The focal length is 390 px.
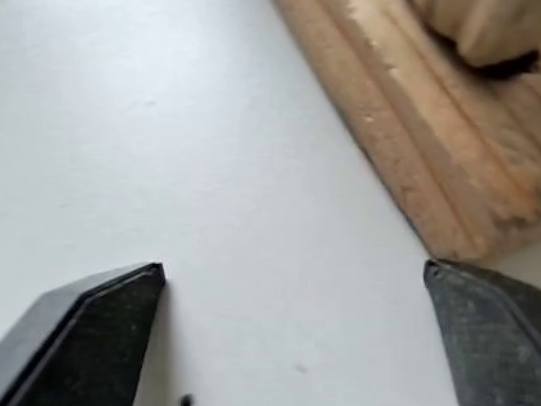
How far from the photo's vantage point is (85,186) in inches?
4.63

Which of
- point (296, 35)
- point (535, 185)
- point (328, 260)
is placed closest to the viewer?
point (535, 185)

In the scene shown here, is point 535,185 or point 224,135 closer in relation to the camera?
point 535,185

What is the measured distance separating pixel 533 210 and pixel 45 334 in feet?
0.301

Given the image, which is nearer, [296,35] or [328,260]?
[328,260]

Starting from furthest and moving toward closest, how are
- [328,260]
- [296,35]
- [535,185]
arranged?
1. [296,35]
2. [328,260]
3. [535,185]

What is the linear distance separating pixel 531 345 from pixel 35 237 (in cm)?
11.7

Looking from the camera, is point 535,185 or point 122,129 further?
point 122,129

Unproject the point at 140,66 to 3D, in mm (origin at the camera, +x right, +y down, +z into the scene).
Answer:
(-42, -44, 138)

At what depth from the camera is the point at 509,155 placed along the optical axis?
0.081m

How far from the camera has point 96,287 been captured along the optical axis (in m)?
0.075

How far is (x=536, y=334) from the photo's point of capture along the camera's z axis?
5.5 cm

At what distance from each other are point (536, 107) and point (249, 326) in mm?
84

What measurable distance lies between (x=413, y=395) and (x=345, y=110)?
82 millimetres

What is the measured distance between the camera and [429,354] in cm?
8.8

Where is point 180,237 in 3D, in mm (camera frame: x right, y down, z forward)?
(-24, 9, 108)

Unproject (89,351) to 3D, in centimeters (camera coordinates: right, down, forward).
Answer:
(-3.1, 2.6, 6.9)

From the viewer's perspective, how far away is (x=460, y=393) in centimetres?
7.7

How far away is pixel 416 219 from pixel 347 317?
0.106ft

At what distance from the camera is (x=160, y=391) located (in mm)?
89

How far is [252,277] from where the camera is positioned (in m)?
0.102

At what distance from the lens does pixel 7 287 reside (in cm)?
10.4
